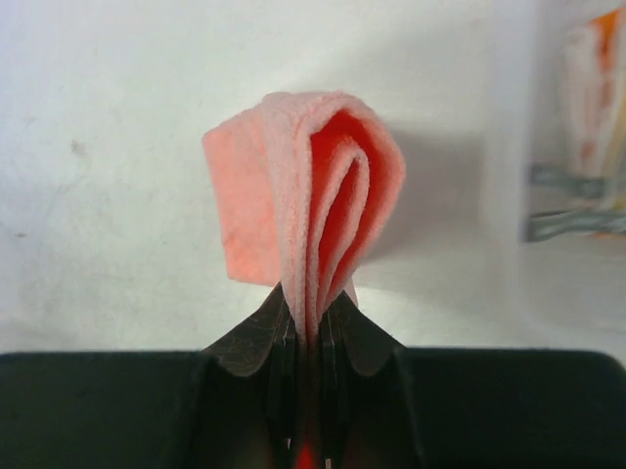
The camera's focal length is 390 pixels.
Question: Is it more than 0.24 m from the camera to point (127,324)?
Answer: yes

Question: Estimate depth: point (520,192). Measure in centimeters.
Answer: I'd estimate 25.8 cm.

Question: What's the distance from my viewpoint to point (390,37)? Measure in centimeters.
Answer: Estimated at 26.6 cm.

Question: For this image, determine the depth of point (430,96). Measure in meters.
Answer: 0.265 m, roughly.

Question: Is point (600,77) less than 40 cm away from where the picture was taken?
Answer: yes

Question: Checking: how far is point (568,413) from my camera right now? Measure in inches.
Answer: Maybe 1.2 in.

